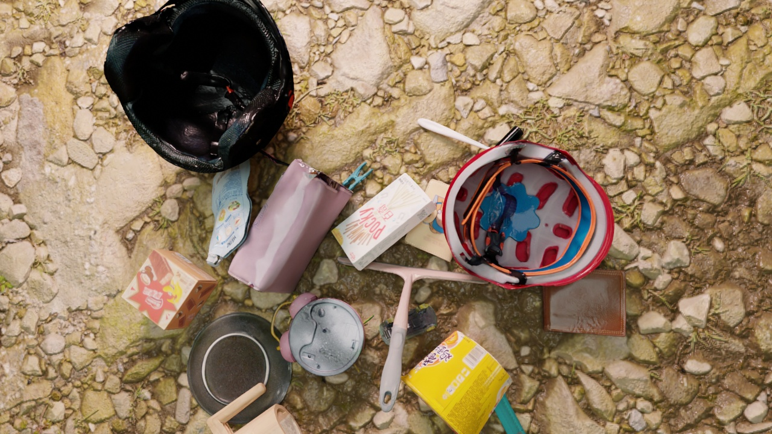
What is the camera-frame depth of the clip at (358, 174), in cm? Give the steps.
Opposite edges: (342, 184), (366, 161)
Physical span across the view ≈ 5.6 cm
Span in the image = √((366 − 342)² + (184 − 161)²) = 33 px
Focal length ≈ 550 px
Depth = focal length × physical span / span in the image = 550 × 5.6 / 33 = 93.3 cm
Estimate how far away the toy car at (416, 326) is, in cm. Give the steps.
Opposite edges: (380, 335), (435, 313)
Physical span across the view ≈ 9.3 cm
Span in the image = √((435 − 380)² + (335 − 313)²) = 59 px
Depth = focal length × physical span / span in the image = 550 × 9.3 / 59 = 86.7 cm
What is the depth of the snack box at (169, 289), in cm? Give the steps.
Opposite edges: (139, 269), (199, 310)
Physical span across the view ≈ 11.8 cm
Span in the image = √((199 − 139)² + (310 − 269)²) = 73 px
Depth = focal length × physical span / span in the image = 550 × 11.8 / 73 = 88.9 cm
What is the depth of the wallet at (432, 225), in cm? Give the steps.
Opposite edges: (434, 179), (434, 255)
Physical span across the view ≈ 12.3 cm
Span in the image = 255 − 179 = 76 px
Depth = focal length × physical span / span in the image = 550 × 12.3 / 76 = 89.0 cm
